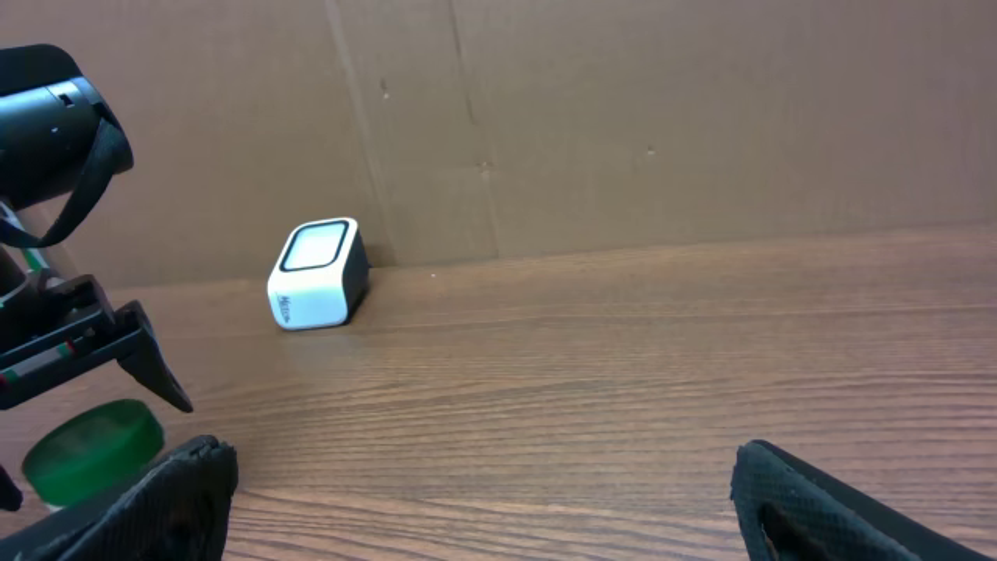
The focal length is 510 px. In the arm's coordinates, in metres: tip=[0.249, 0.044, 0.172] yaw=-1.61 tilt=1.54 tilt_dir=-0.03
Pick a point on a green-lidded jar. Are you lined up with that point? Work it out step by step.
Green-lidded jar: pixel (105, 443)
Where the gripper would land, going straight down: below the picture
Offset right in the picture ≈ -0.254 m
Offset up in the picture ≈ 0.152 m
Picture right, in the arm's axes = (cos(yaw), sin(yaw)) = (cos(-1.61), sin(-1.61)) = (-0.039, -0.999)
Picture up, in the arm's axes = (-sin(yaw), cos(yaw)) = (0.999, -0.039)
Move = offset right × picture right + offset up × picture up = -0.254 × (-0.039, -0.999) + 0.152 × (0.999, -0.039) = (0.162, 0.248) m
Target = tip + move = (0.249, 0.044) + (0.162, 0.248) = (0.411, 0.292) m
Distance to move = √(0.162² + 0.248²) = 0.296 m
Lined up (within 0.02 m)? 0.296 ≥ 0.02, so no
